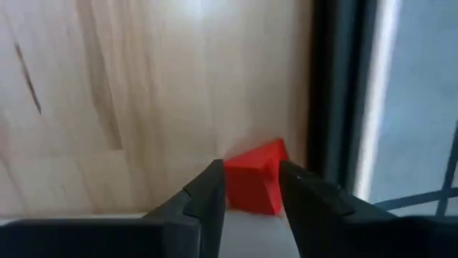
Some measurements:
Please give the horizontal and the vertical move that line up the jaws with the red block at pixel (250, 182). Report lengths in cm.
The horizontal and vertical correction to target the red block at pixel (250, 182) is 0.2 cm left and 0.8 cm down.
side-to-side offset of the dark rail at pixel (333, 107) from fingertips
Report lengths in cm.
I need to move sideways to line up with the dark rail at pixel (333, 107), and the move is 4.0 cm right.
How much do I need to move up or down, in my own frame, to center the gripper on the dark rail at pixel (333, 107)? Report lengths in cm.
Relative to where the jaws point in the wrist view, the dark rail at pixel (333, 107) is 2.6 cm up.
Please estimate how far the dark rail at pixel (333, 107) lies ahead of the gripper tips along its pointing axis. Report lengths in cm.
Along the gripper's pointing direction, the dark rail at pixel (333, 107) lies ahead of the fingertips by 1.7 cm.
